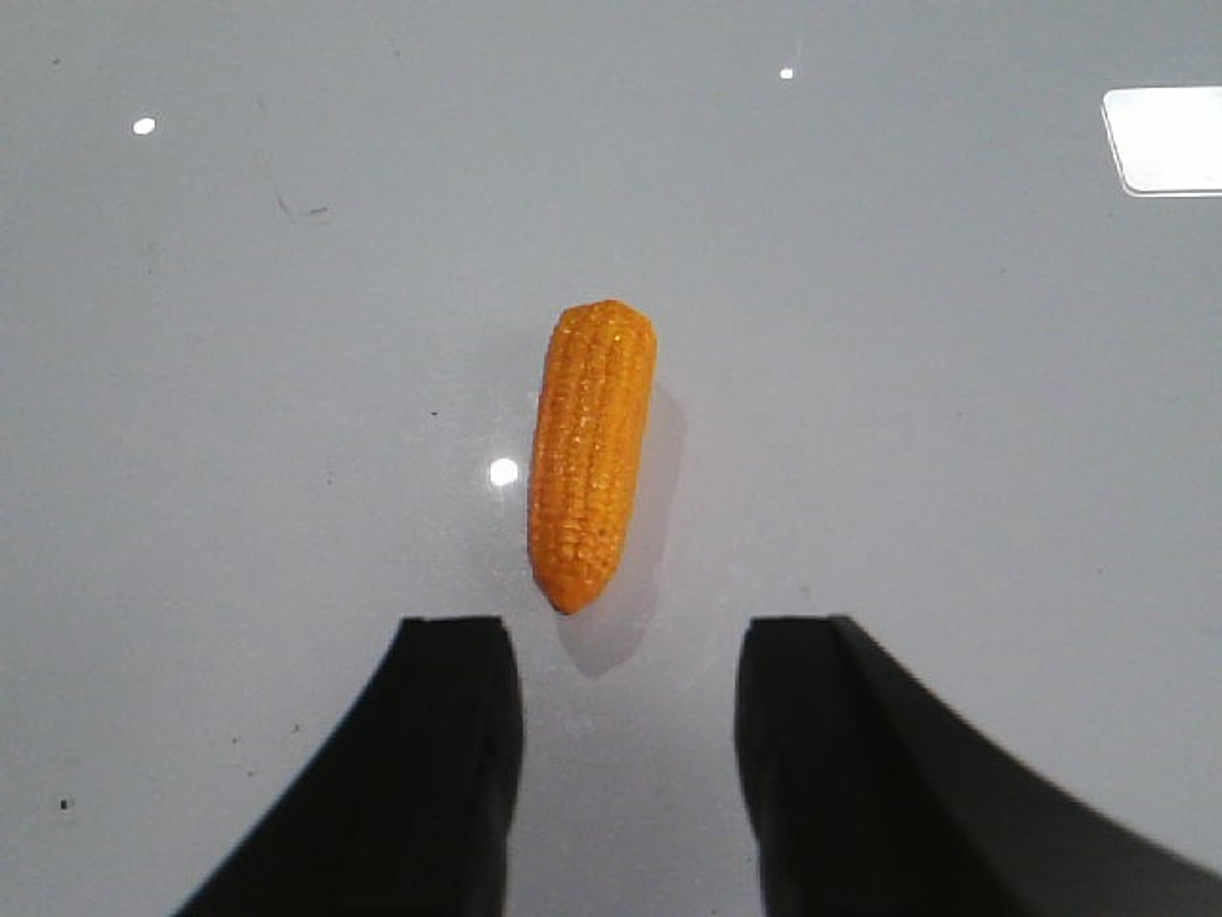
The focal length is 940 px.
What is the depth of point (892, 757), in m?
0.088
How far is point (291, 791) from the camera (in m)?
0.085
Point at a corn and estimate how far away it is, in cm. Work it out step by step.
Position in the image: (604, 344)
Opposite edges: (536, 448), (638, 463)
Size in pixels = √((638 - 536)² + (463 - 448)²) = 103 px
Real size ≈ 4.1 cm
Depth = focal length × real size / size in pixels = 940 × 4.1 / 103 = 37.4 cm
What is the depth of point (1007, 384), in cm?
40.6
